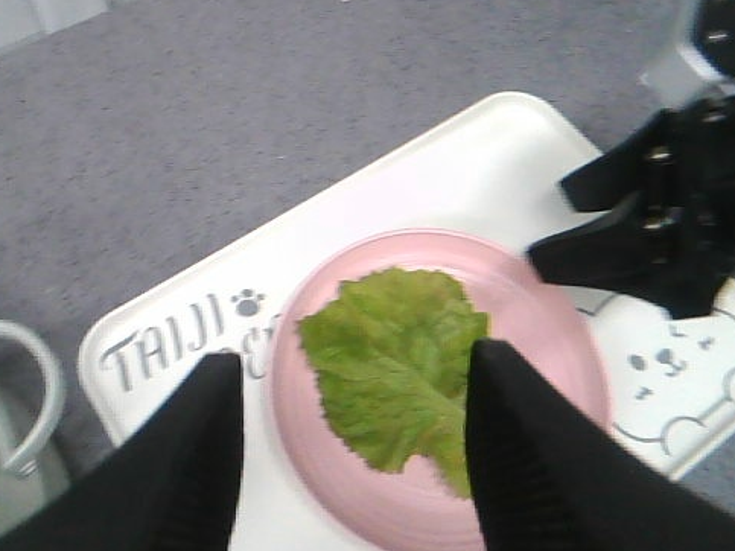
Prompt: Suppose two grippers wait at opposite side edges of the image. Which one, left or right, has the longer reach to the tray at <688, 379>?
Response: left

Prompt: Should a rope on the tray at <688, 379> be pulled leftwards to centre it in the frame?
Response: yes

